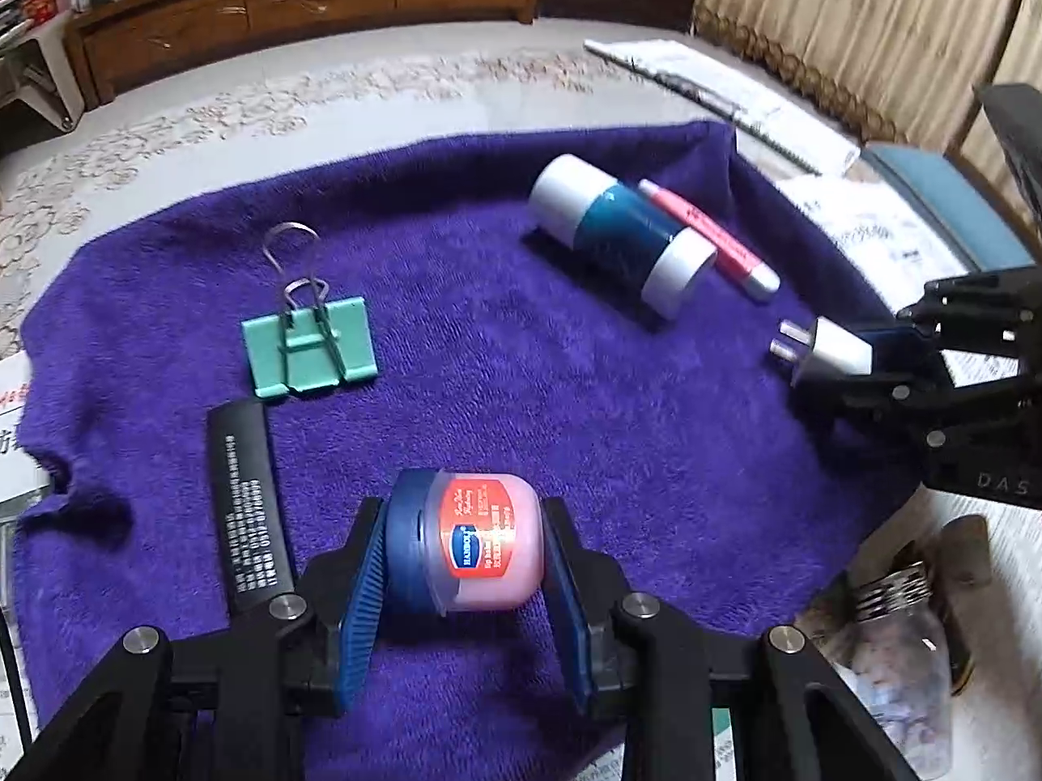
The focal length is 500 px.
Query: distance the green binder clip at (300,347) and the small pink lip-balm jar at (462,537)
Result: 8.5 centimeters
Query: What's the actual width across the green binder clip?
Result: 4.1 centimeters
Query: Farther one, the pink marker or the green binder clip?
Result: the pink marker
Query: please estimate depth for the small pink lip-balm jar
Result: 10.5 centimeters
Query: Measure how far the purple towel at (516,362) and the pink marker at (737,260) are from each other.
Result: 12.4 centimeters
